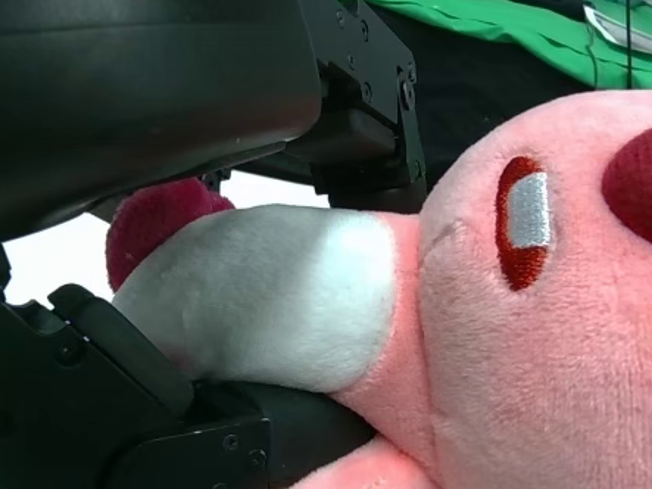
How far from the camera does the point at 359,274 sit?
99 mm

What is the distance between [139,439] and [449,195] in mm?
64

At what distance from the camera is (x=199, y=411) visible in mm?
95

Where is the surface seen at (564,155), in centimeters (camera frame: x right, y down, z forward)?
(3.7, -1.4, 9.2)

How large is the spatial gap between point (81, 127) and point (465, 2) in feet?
2.742

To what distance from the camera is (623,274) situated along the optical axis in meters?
0.080

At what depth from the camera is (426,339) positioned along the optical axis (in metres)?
0.097

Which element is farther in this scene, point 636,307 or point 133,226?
point 133,226

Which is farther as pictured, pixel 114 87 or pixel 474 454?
pixel 474 454

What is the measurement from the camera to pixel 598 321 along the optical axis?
7.9cm

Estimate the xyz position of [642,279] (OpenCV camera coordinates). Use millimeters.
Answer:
(43, 5, 79)

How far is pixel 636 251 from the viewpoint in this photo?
81 millimetres

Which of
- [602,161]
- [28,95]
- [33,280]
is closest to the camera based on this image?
[28,95]

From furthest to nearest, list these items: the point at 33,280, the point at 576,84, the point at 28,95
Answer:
the point at 576,84
the point at 33,280
the point at 28,95

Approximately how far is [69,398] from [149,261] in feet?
0.109

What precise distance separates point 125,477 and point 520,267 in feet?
0.215

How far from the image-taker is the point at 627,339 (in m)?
0.077

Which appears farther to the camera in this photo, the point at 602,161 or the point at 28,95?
the point at 602,161

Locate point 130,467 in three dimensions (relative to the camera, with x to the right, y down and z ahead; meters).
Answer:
(-0.028, 0.032, 0.082)

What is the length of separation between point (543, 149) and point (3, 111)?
7.6 centimetres

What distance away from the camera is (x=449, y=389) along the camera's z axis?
0.093 m

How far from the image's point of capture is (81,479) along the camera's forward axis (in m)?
0.080

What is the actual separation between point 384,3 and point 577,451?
75.8 cm
